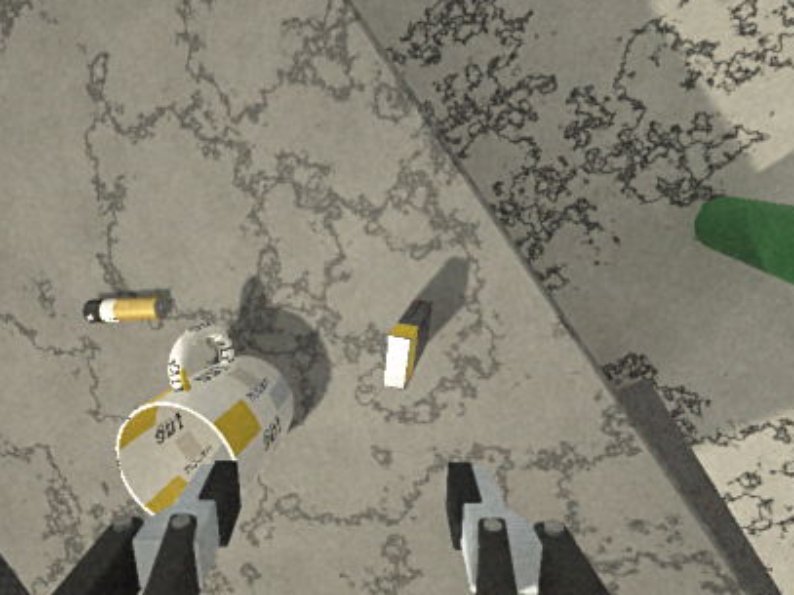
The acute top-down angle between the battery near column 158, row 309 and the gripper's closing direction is 6 deg.
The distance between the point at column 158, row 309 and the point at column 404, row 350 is 8 inches.
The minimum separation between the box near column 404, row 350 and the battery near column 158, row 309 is 7 inches.
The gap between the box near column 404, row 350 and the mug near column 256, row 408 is 4 inches.
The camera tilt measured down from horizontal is 72 deg.
